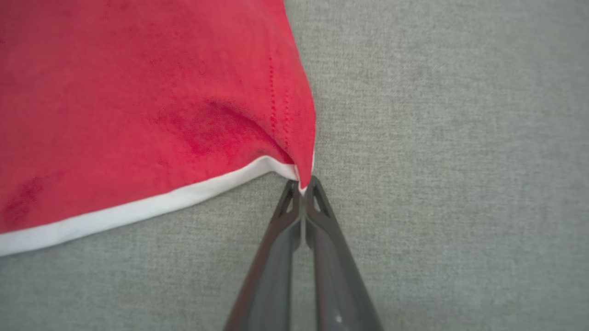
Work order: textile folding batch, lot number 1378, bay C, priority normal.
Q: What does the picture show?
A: A gripper's dark jaws are at the corner of a red fabric item with white trim, lying on a plain grey woven surface.
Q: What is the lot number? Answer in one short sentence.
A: The lot number is 1378.
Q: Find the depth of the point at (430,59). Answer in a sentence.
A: The camera is 120 millimetres from the point at (430,59).
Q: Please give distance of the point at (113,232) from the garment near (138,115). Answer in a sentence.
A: They're about 56 millimetres apart.
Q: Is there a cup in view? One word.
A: No
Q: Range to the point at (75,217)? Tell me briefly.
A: Roughly 101 millimetres from the viewpoint.
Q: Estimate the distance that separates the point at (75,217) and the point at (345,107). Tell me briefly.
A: approx 138 millimetres
